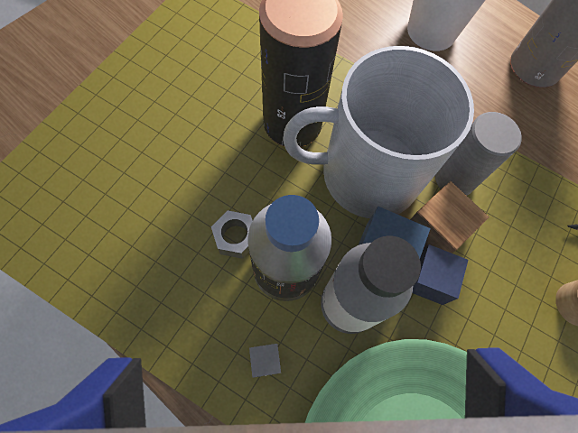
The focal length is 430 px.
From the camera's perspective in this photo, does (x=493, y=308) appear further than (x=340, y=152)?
Yes

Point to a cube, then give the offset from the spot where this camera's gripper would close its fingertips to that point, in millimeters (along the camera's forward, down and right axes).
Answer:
(265, 360), offset (188, 54, -21)

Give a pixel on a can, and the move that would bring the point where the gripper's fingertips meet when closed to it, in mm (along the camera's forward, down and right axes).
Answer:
(296, 61), offset (160, -147, 1)

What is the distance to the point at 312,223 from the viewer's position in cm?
24.1

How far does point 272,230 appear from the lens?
23.9cm

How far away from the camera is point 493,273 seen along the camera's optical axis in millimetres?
354

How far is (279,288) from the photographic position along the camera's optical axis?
29.3cm

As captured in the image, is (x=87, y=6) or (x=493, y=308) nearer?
(x=493, y=308)

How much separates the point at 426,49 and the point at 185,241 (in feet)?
0.993

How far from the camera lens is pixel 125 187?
1.212 feet

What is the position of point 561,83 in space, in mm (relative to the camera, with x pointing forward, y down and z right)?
(426, -134, 275)

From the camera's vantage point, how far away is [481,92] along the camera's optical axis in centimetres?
41.9

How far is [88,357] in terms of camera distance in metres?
1.080

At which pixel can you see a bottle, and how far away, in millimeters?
(370, 284), 219 millimeters

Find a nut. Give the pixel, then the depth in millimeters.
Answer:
(224, 226), 348 millimeters

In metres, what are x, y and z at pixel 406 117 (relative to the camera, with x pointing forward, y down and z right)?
(0.360, -0.083, 0.099)

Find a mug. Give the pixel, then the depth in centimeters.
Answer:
[394, 117], 36.8 centimeters

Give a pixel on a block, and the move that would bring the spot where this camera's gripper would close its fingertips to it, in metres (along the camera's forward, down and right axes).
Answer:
[440, 275], offset (0.201, -0.003, 0.108)

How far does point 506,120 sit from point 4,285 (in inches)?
48.36

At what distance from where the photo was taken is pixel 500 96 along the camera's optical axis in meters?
0.418

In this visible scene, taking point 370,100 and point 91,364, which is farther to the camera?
point 91,364

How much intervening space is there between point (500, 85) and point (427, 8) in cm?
10.8

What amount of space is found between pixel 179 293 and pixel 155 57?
22.7 cm
